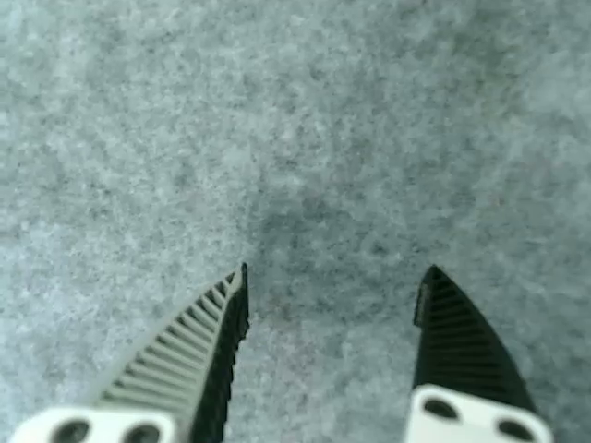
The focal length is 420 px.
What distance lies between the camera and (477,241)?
11.8 centimetres

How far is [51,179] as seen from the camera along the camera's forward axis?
12.6 cm

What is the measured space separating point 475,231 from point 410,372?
1.79 inches

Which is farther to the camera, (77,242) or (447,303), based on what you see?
(77,242)

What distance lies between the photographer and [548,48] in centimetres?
11.0

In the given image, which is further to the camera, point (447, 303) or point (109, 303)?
point (109, 303)

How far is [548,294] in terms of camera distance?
0.12m

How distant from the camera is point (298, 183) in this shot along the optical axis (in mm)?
120

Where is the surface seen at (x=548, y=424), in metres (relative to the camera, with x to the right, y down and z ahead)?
(0.075, 0.059, 0.123)

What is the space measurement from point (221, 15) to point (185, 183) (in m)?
0.05

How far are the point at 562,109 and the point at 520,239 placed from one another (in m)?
0.04

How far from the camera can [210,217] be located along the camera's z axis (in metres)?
0.12

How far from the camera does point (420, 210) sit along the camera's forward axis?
0.389 ft

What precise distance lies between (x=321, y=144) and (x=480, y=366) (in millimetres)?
68

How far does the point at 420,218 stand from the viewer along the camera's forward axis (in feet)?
0.39

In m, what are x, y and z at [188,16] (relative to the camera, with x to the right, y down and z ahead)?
(-0.029, -0.057, 0.115)

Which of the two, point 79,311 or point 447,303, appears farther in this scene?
point 79,311

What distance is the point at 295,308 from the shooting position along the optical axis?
0.12 metres

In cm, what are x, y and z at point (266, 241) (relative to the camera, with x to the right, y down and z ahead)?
(-0.8, 0.5, 12.2)

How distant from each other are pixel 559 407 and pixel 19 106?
0.18 meters

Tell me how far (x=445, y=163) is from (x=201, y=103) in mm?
71
